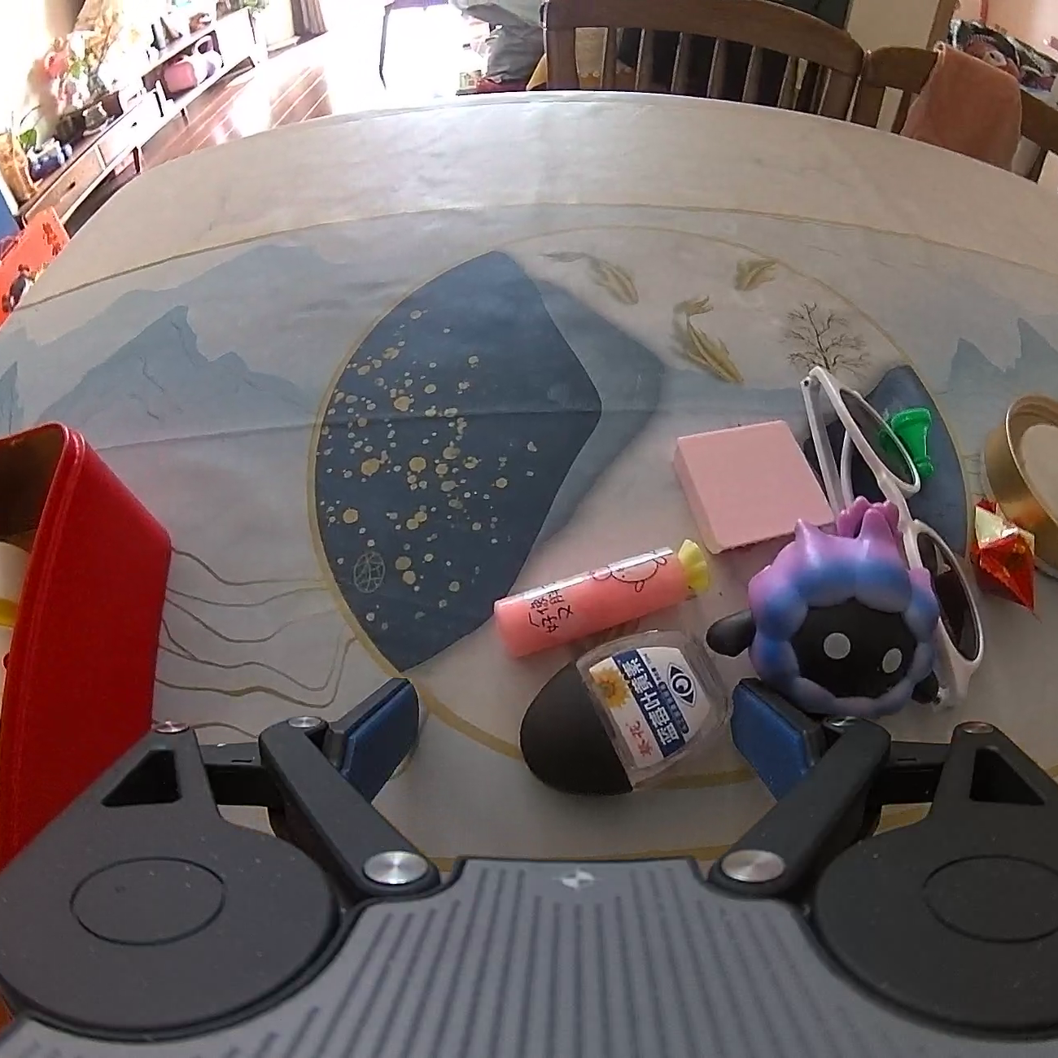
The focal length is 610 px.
[request] How long do you think the pink tube near column 583, row 604 is?
[reply] 60 millimetres or so.
[request] Do you know how wide the pink tube near column 583, row 604 is?
[reply] roughly 16 millimetres
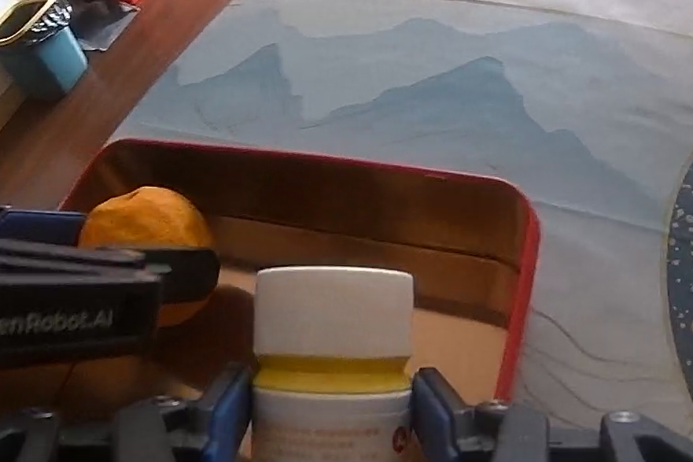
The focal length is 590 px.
[request] How long do you think the white cap near column 309, row 309 is?
[reply] 36 millimetres or so.
[request] Do you know how wide the white cap near column 309, row 309 is?
[reply] roughly 19 millimetres
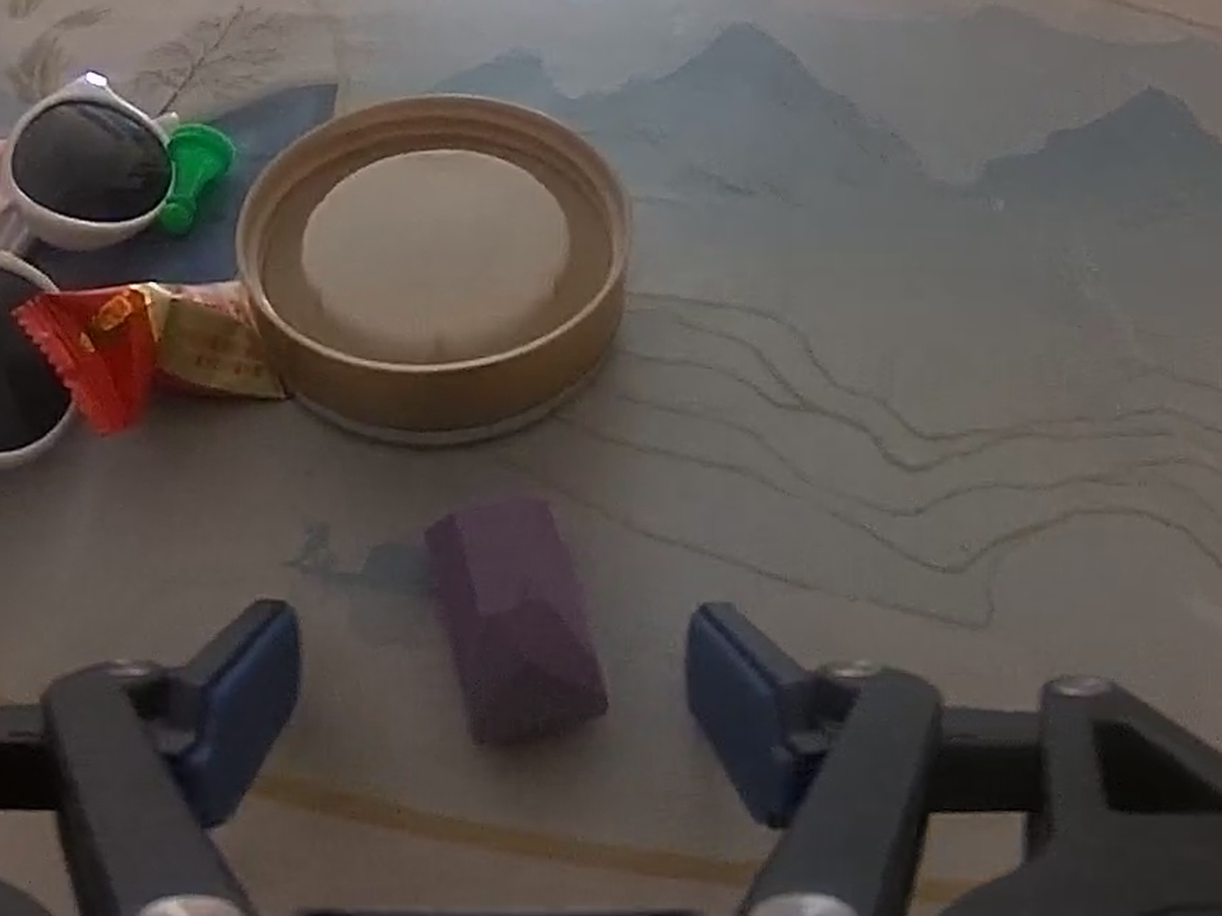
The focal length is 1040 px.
[request] How long do you think the purple block near column 503, row 573 is?
[reply] 38 millimetres or so.
[request] Do you know how wide the purple block near column 503, row 573 is?
[reply] roughly 22 millimetres
